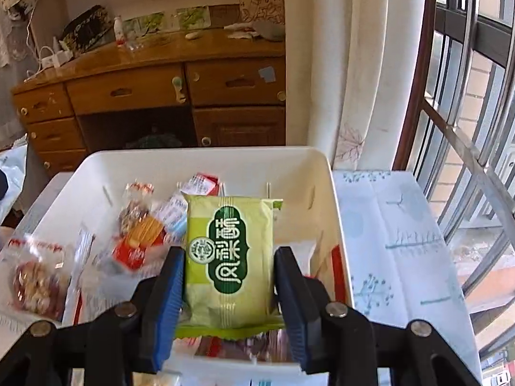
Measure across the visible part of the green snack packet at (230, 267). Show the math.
Real span: about 3.3 cm
Endpoints: (186, 266), (272, 269)
Span in pixels = sqrt((272 - 186)^2 + (269 - 266)^2) = 86 px
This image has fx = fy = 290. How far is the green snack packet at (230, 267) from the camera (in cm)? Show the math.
Distance = focal length * real span / span in pixels = 290 * 3.3 / 86 = 11.1 cm
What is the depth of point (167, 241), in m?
0.287
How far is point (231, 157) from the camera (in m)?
0.345
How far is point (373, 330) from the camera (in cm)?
6.4
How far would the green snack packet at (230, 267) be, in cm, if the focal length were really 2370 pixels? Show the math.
Distance = focal length * real span / span in pixels = 2370 * 3.3 / 86 = 90.9 cm
